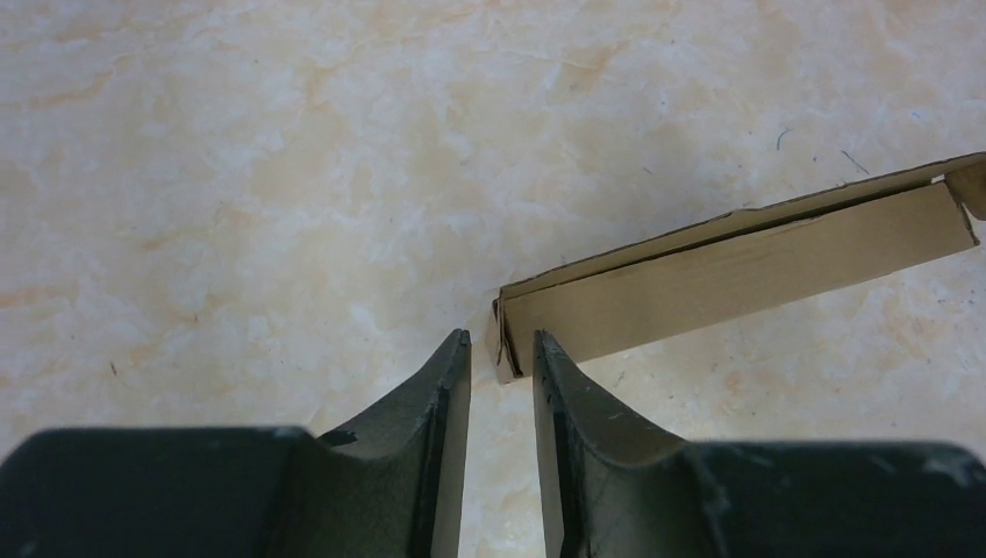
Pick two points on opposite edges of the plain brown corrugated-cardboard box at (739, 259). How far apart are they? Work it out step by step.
Actual span ≈ 3.9 cm
Edges: (726, 214), (754, 311)
Apparent span = √((754 - 726)² + (311 - 214)²) = 101 px
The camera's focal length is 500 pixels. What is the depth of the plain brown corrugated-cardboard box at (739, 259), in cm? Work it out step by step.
Distance from the camera = focal length · actual span / apparent span = 500 · 3.9 / 101 = 19.3 cm
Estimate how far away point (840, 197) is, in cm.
20.0
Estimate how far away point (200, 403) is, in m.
0.304
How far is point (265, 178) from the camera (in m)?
0.340
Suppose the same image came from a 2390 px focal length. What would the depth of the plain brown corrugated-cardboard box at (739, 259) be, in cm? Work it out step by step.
Distance from the camera = focal length · actual span / apparent span = 2390 · 3.9 / 101 = 92.3 cm
